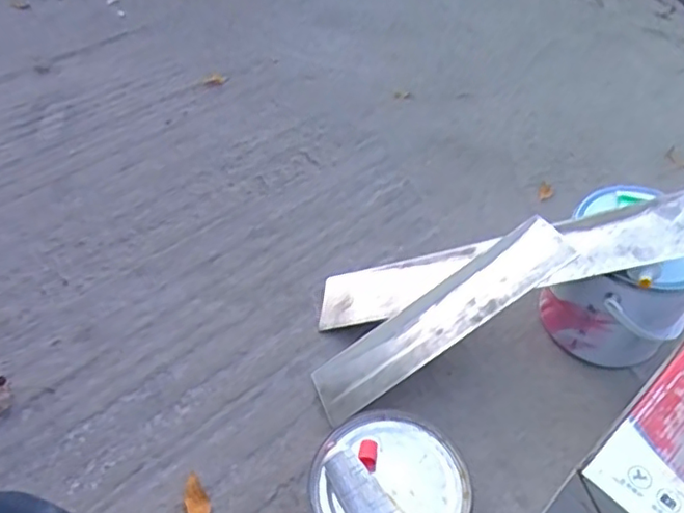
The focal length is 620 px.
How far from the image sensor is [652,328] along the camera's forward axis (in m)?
0.732

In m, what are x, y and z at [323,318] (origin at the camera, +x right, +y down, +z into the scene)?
(-0.025, 0.082, 0.830)

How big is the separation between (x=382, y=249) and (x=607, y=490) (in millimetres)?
487

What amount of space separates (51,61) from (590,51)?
112.2 centimetres

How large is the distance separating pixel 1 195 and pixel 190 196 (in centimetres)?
30.9

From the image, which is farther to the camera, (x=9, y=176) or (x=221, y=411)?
(x=9, y=176)

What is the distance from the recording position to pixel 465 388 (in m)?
0.767

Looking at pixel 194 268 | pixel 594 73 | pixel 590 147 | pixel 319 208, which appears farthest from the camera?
pixel 594 73

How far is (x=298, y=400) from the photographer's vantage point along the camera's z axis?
30.02 inches

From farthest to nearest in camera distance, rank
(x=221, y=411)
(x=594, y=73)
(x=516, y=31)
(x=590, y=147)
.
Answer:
(x=516, y=31) > (x=594, y=73) > (x=590, y=147) > (x=221, y=411)

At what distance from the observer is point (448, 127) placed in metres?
1.137

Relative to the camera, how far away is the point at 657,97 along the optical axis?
3.911 ft

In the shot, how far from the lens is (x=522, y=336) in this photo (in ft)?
2.716

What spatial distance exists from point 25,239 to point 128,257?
0.168m

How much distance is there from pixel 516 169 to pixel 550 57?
0.386m

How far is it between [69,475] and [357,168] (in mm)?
620

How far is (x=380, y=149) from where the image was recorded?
107.2 centimetres

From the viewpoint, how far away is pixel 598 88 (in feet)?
3.996

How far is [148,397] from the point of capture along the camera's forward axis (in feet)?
2.510

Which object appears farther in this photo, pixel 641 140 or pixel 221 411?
pixel 641 140

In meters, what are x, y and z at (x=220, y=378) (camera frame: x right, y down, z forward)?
(-0.152, 0.153, 0.779)

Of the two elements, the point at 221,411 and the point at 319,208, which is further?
the point at 319,208

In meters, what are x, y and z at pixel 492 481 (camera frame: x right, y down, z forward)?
(0.168, 0.250, 0.695)
